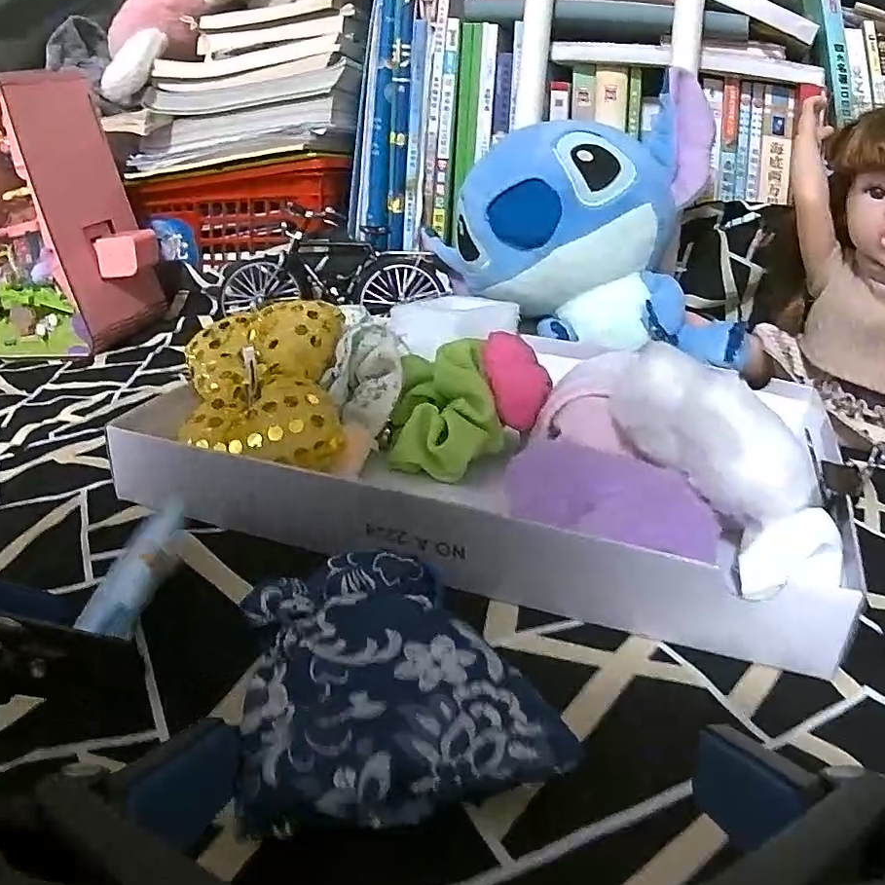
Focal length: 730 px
Is it the pink toy house or the green scrunchie that's farther from the camera? Answer in a sentence.
In terms of distance to the camera, between the pink toy house and the green scrunchie the larger belongs to the pink toy house.
open gripper how much for the green scrunchie in mm? Answer in a sentence.
To fit around the green scrunchie, the fingers should spread 48 millimeters.
